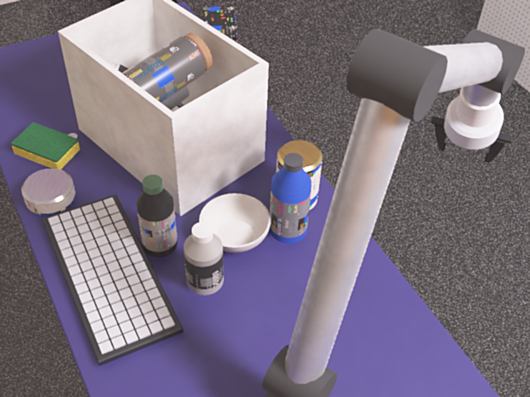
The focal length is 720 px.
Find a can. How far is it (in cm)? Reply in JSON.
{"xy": [48, 191], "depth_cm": 120.8}
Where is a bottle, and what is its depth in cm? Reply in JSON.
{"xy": [204, 260], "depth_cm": 105.4}
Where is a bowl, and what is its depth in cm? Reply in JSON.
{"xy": [237, 221], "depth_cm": 121.6}
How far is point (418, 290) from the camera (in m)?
2.261
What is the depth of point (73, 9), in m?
3.267
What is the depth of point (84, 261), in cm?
113.6
